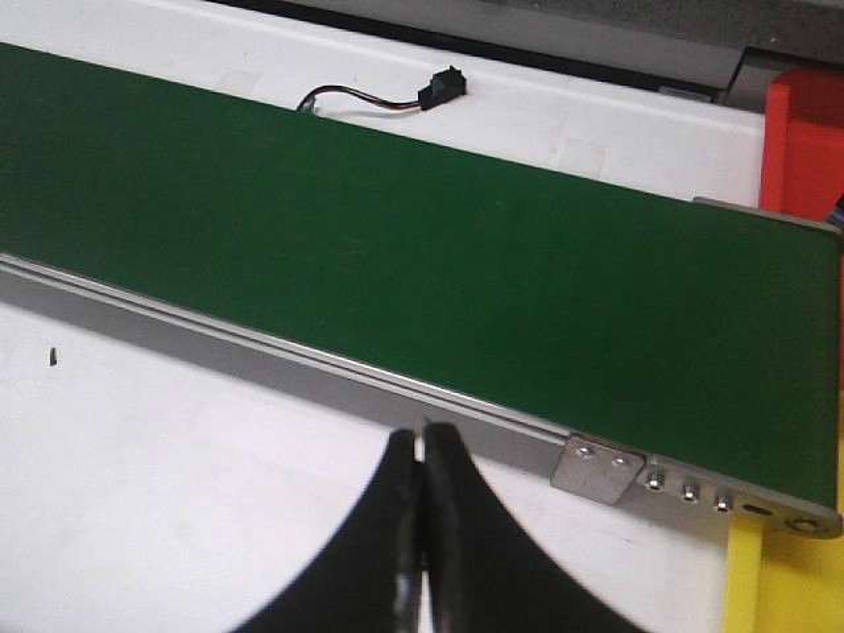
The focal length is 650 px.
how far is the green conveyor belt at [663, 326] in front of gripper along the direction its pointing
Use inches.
7.6 in
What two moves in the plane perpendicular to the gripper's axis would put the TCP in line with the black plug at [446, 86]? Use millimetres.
Right: 16 mm and up: 50 mm
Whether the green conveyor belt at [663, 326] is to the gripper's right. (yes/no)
Yes
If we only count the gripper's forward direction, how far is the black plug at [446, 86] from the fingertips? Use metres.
0.427 m
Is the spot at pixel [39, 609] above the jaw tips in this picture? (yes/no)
No
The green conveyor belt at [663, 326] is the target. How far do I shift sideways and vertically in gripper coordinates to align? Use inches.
Right: 4.5 in and down: 2.0 in
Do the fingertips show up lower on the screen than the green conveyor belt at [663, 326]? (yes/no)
Yes
